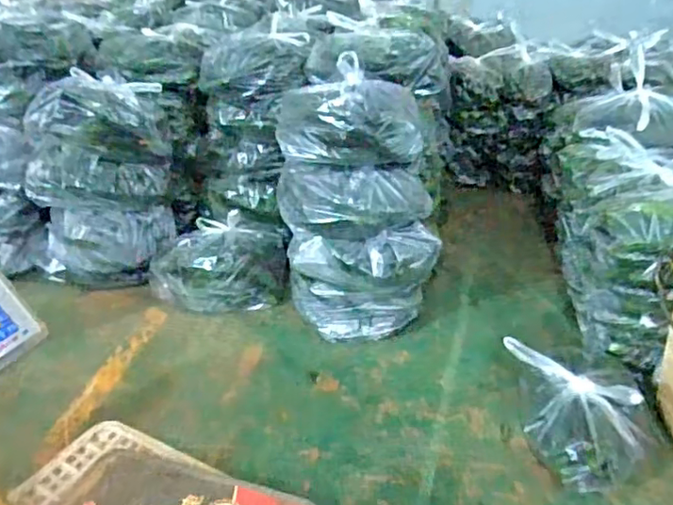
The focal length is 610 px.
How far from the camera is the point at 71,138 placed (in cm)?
152.3

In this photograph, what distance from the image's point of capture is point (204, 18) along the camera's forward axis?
2290mm

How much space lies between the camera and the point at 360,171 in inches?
54.82

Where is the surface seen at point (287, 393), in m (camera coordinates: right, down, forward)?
(-0.110, 0.313, 1.346)

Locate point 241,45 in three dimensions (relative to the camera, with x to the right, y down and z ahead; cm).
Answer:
(-25.5, -55.6, 163.0)

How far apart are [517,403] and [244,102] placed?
1.05 meters

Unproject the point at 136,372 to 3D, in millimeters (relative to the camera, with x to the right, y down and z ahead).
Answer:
(-469, 281, 1420)

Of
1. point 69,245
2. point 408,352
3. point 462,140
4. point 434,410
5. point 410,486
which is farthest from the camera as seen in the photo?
point 462,140

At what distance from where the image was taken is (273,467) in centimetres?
118.2

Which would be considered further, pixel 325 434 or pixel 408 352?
pixel 408 352

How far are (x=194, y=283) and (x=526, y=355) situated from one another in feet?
2.70

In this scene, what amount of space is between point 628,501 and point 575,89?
1.42m

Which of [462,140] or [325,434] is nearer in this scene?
[325,434]

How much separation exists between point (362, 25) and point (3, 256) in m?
1.19

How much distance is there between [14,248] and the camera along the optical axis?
1.73 m

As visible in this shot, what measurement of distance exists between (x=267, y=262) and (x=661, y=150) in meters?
1.09

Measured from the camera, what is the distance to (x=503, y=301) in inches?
66.85

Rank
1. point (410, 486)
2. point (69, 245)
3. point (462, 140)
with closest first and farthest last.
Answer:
point (410, 486)
point (69, 245)
point (462, 140)

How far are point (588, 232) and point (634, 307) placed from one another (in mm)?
211

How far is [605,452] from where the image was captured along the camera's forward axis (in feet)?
3.51

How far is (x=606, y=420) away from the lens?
1.10m

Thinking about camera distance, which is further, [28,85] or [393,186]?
[28,85]

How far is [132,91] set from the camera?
1621mm
